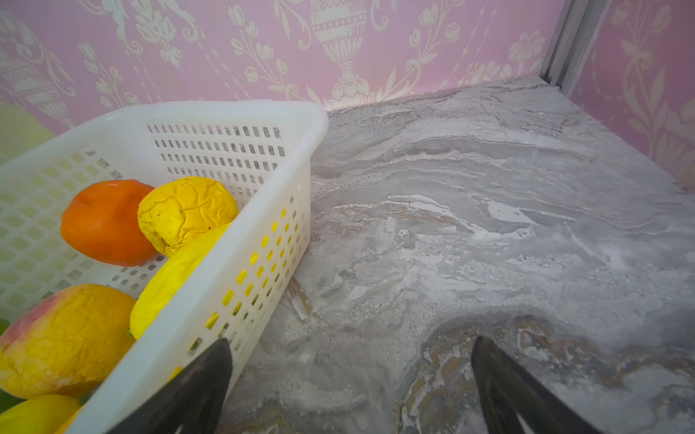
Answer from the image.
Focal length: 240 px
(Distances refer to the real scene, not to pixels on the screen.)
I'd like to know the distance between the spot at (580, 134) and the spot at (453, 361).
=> 26.9 cm
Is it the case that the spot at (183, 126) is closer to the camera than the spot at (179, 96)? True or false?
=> True
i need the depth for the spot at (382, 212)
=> 23.6 cm from the camera.
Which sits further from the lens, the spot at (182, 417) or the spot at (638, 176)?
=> The spot at (638, 176), I'd say.
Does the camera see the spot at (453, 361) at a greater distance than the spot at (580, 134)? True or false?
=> False
